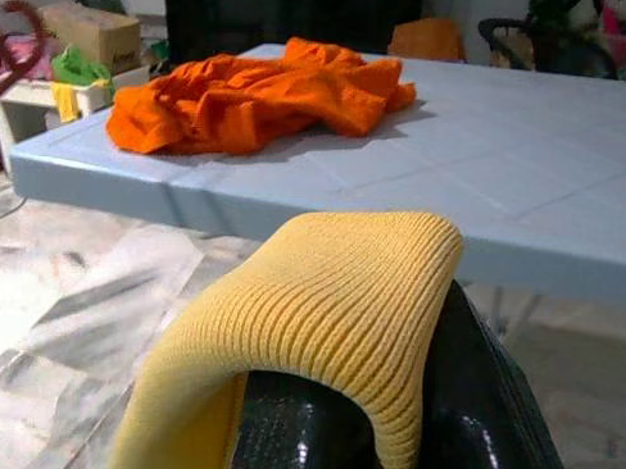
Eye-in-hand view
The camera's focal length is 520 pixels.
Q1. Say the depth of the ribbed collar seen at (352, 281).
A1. about 0.07 meters

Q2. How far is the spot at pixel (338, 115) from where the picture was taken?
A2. about 0.54 meters

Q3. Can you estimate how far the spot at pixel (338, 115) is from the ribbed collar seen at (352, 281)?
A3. about 0.49 meters

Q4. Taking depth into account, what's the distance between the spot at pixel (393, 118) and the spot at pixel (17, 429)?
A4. about 0.98 meters

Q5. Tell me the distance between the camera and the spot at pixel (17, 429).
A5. about 1.07 meters

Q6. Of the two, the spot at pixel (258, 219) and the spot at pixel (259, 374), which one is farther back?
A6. the spot at pixel (258, 219)

